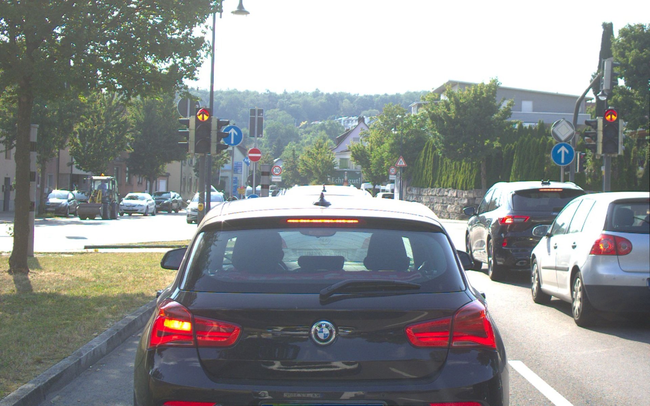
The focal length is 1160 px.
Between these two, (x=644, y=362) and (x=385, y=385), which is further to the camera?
(x=644, y=362)

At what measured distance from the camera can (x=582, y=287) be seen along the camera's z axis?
12896mm

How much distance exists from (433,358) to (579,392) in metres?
4.14

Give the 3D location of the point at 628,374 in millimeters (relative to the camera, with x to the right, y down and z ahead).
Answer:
(2523, 1436, 9576)

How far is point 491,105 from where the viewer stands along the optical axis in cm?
6211

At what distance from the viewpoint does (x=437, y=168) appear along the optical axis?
78.5 m

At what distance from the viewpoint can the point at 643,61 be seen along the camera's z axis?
52764 mm

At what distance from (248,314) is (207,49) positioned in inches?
489

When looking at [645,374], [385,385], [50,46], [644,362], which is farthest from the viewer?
[50,46]

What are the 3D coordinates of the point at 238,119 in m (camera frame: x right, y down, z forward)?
(-2.38, -2.21, 32.66)

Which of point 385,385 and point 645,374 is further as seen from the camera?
point 645,374

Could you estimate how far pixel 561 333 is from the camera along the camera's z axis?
12102mm

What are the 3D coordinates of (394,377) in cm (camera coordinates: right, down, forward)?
(30, 75, 489)

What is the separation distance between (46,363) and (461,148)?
53.8m

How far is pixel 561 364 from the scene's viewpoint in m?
10.00

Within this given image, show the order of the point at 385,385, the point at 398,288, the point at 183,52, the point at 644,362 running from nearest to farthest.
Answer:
the point at 385,385 → the point at 398,288 → the point at 644,362 → the point at 183,52

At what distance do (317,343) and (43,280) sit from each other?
12.6 m

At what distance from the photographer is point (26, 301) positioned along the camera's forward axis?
13.8m

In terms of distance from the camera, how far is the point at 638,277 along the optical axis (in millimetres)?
11915

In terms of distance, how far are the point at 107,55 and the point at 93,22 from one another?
2.06 metres

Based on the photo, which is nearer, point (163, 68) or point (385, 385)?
point (385, 385)

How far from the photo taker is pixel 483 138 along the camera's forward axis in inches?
2420

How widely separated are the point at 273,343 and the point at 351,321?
0.34 meters
